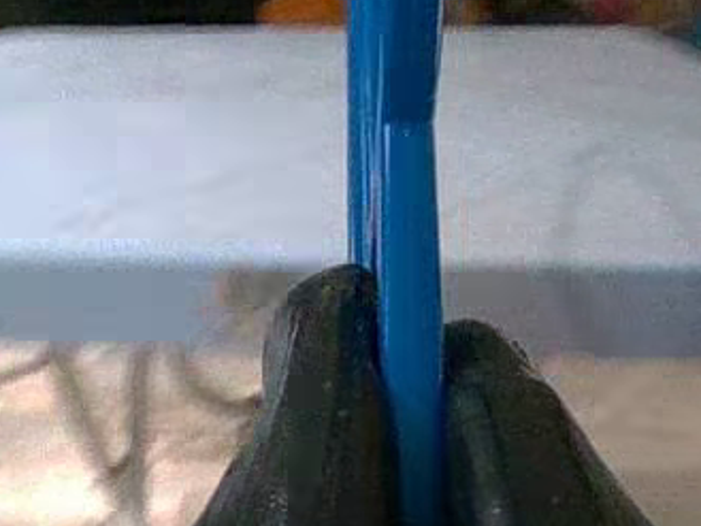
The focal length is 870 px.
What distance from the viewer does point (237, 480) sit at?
2.60 inches

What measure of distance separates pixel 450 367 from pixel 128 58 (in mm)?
791

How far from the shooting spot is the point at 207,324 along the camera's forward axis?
36.4 cm

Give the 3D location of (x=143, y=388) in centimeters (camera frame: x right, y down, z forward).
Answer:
(-20.5, 12.5, 84.4)

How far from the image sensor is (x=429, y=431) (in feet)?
0.24

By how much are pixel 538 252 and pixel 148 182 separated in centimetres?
20.0

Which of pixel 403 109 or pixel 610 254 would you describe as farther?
pixel 610 254

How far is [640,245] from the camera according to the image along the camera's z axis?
37.1 centimetres

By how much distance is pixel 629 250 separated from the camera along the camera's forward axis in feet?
1.20

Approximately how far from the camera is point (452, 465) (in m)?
0.07

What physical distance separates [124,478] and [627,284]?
60.8 centimetres

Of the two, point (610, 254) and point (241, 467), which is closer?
point (241, 467)

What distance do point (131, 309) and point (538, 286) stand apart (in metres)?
0.17

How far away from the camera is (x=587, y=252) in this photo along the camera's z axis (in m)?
0.36

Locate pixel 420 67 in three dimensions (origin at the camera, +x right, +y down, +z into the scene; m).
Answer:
(0.007, -0.019, 0.086)

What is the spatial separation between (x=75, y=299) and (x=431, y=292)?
307mm

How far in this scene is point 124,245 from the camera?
355 millimetres

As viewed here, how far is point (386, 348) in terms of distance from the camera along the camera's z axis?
7.8 cm

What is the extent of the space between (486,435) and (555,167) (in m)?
0.43

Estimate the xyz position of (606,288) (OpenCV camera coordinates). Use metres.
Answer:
(0.107, 0.011, 0.365)
